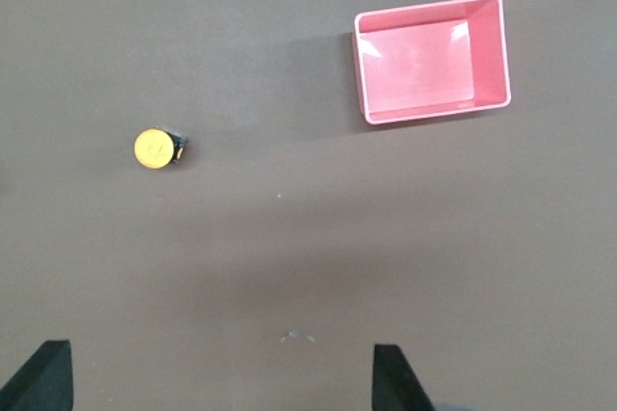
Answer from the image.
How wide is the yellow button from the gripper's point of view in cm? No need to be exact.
A grasp on the yellow button requires a jaw opening of about 4 cm.
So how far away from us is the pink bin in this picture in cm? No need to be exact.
The z-distance from the camera to the pink bin is 57 cm.
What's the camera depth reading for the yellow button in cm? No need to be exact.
The estimated depth of the yellow button from the camera is 50 cm.
